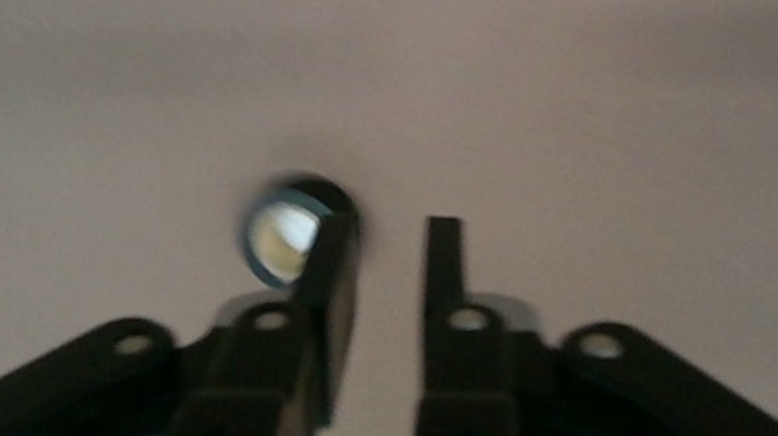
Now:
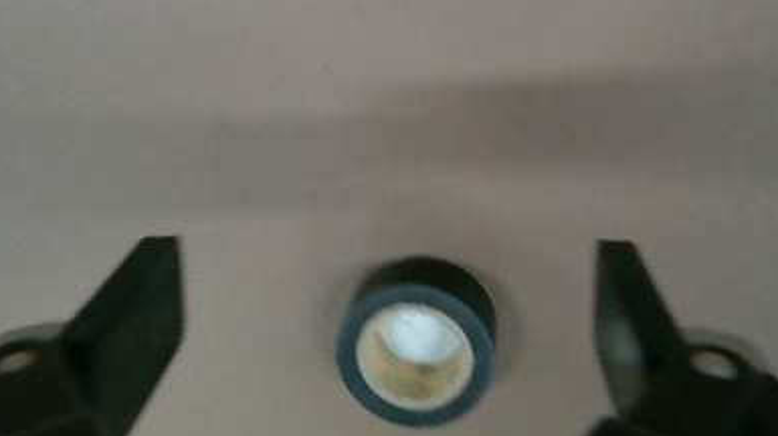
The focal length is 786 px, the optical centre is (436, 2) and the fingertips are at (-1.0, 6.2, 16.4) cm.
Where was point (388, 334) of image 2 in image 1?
[279, 226]
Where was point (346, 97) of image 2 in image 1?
[259, 27]
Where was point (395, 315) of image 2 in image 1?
[282, 214]
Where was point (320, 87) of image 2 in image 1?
[241, 16]
